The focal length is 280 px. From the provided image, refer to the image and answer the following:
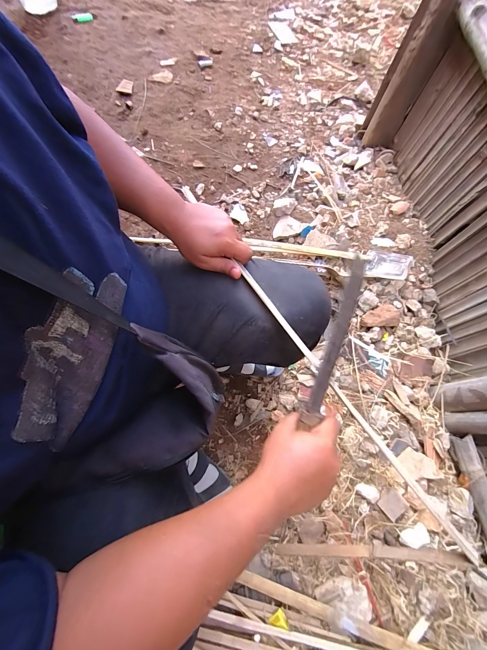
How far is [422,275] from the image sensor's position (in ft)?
2.77

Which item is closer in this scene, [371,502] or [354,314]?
[371,502]

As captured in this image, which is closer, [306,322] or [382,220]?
[306,322]

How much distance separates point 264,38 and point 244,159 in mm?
723

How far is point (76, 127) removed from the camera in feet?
0.87

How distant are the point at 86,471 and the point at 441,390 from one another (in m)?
0.82

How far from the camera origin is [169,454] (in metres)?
0.33

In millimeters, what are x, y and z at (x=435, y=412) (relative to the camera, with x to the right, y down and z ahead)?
(511, 233, 737)

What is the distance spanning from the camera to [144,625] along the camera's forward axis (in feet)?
0.74

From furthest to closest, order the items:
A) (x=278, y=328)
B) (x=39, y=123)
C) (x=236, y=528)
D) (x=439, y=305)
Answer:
(x=439, y=305) → (x=278, y=328) → (x=236, y=528) → (x=39, y=123)

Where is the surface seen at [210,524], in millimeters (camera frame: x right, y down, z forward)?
(-33, 196, 272)

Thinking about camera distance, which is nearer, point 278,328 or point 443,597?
point 278,328

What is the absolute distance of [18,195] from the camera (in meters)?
0.19

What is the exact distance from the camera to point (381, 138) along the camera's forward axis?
101.6 cm

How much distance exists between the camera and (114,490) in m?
0.34

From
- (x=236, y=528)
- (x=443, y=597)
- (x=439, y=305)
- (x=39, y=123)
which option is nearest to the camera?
(x=39, y=123)

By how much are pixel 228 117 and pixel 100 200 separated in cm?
108.1

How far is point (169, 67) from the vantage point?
46.43 inches

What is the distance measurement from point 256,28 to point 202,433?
5.892 ft

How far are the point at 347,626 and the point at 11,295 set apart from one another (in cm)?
85.3

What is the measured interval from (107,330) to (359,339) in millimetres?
697

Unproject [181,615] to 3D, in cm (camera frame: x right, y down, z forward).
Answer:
(-5.2, 24.5, 23.3)

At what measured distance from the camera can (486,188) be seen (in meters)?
0.69
